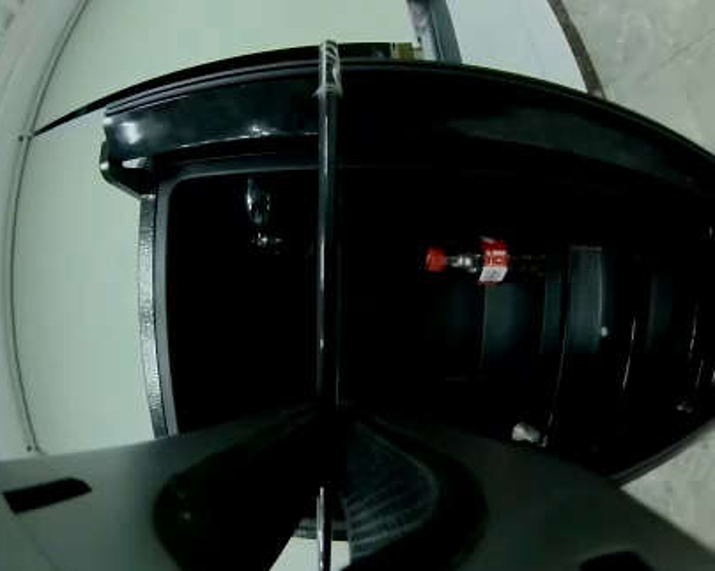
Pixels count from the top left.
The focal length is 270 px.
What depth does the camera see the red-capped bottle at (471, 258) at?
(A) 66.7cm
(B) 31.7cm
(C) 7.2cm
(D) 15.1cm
B
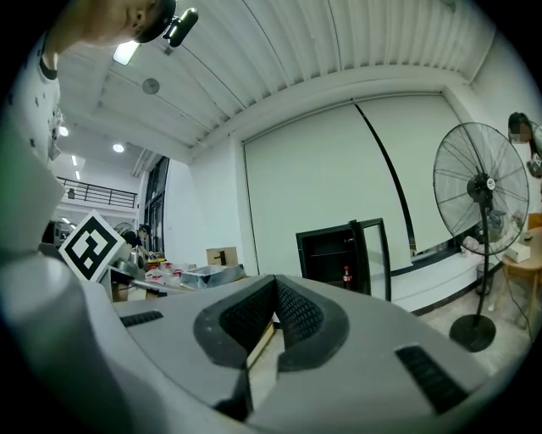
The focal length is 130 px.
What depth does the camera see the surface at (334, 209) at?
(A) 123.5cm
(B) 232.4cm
A
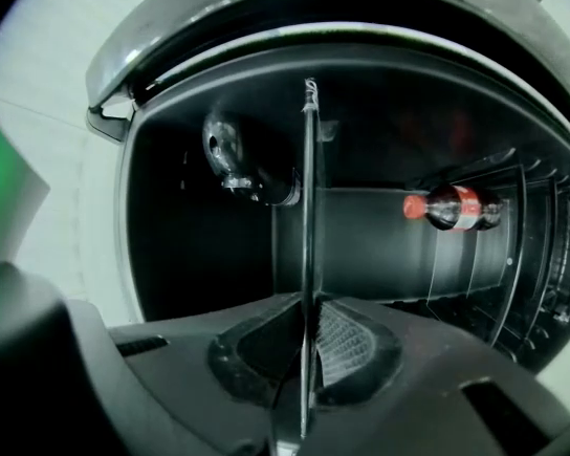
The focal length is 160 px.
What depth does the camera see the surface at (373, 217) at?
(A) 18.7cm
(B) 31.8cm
B
